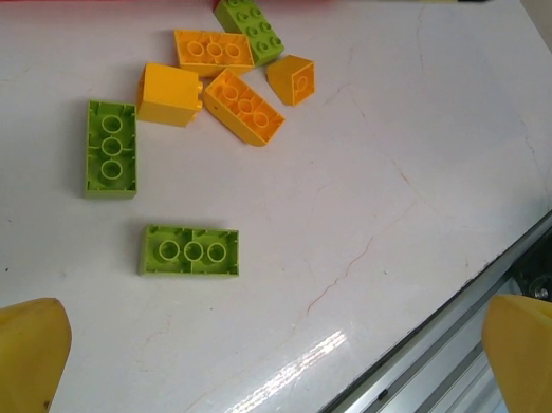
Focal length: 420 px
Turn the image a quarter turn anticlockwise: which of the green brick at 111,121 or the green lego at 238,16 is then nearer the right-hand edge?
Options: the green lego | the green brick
the green brick

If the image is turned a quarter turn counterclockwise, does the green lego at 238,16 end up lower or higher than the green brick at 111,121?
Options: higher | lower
higher

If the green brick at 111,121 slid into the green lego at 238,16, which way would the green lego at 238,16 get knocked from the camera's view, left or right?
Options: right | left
right

